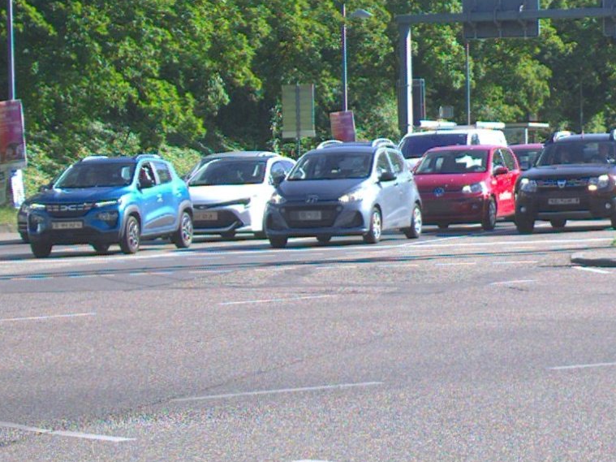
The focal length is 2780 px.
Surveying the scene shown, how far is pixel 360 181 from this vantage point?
136ft

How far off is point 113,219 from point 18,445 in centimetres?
2767

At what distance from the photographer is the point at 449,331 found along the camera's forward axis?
68.6 ft

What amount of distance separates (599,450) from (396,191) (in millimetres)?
28679

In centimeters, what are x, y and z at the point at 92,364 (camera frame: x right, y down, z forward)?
(-143, 87, 1851)

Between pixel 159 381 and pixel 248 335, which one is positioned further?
pixel 248 335

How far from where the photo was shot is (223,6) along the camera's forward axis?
241ft

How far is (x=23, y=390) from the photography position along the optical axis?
16650 millimetres

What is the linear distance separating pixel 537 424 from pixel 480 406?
3.27 feet

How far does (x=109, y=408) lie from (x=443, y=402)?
1.85m

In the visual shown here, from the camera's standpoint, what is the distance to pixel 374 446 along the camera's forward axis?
13270 mm

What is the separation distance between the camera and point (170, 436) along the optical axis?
45.1 feet

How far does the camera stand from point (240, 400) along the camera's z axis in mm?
15695

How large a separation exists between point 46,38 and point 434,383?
5174 centimetres

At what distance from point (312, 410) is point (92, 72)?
54108mm

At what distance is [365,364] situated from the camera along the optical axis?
18.0 metres

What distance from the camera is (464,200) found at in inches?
1864

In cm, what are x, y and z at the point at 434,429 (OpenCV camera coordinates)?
(64, 99, 1410)

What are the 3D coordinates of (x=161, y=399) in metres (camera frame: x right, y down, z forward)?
(-0.82, 0.94, 15.76)
